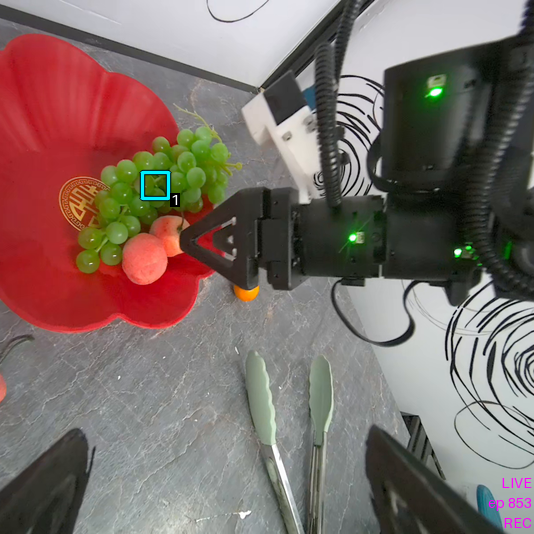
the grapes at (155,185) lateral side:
left
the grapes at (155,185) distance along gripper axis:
0.240 metres
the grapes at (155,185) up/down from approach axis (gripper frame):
0.026 metres up
